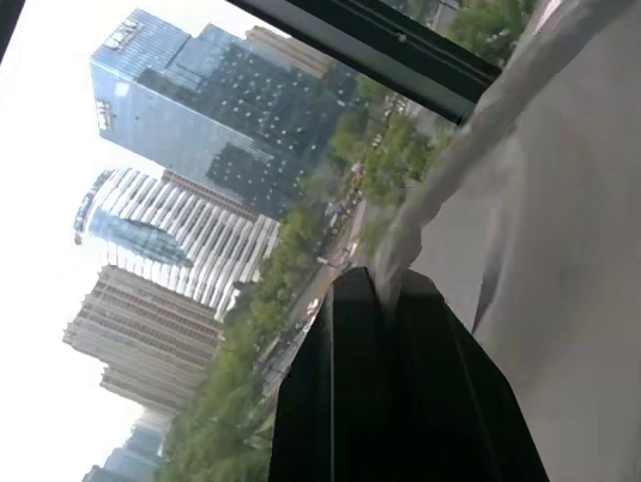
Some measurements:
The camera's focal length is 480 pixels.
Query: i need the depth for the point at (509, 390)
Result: ~6.6 centimetres
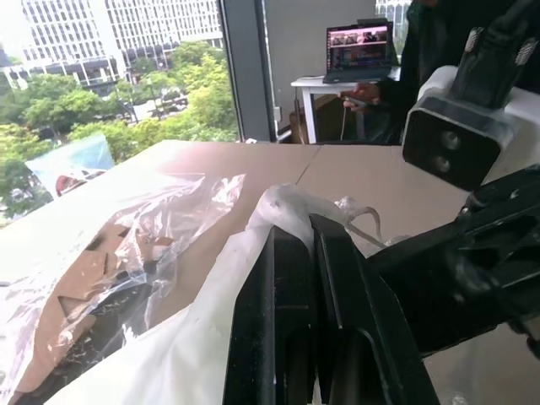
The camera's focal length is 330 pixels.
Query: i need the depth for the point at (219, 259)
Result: ~11.1 centimetres
